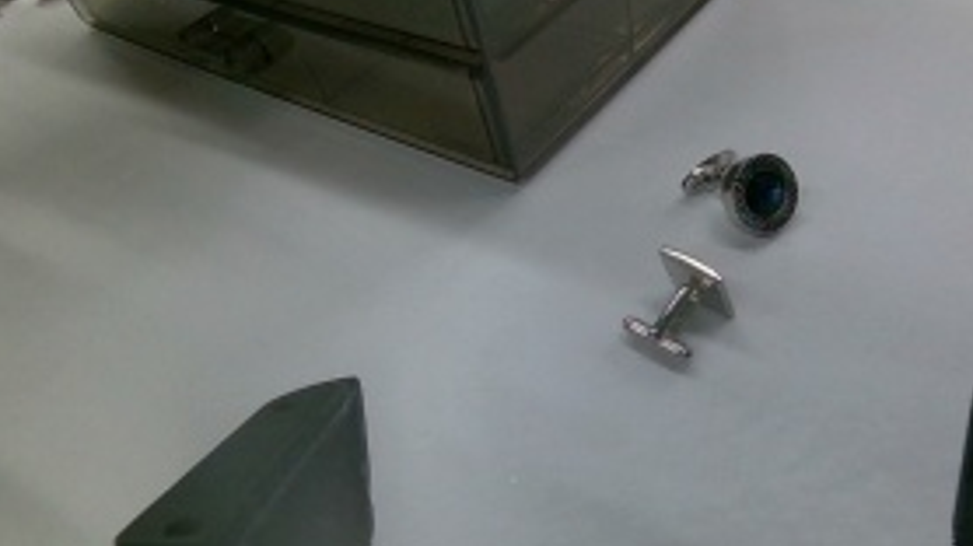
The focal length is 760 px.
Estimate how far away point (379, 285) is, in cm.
19.1
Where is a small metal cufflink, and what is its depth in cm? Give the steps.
Location: (757, 187)
Opposite edges: (729, 212), (764, 155)
Apparent size = √((764 − 729)² + (212 − 155)²) = 67 px
Real size ≈ 1.5 cm
Depth = focal length × real size / apparent size = 760 × 1.5 / 67 = 17.0 cm
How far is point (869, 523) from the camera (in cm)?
13.5
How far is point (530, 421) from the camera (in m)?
0.159
